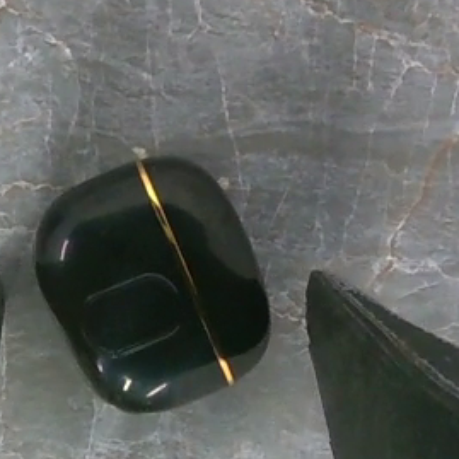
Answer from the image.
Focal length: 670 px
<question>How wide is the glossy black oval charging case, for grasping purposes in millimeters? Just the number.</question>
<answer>43</answer>
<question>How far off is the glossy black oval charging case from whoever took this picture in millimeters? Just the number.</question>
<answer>134</answer>
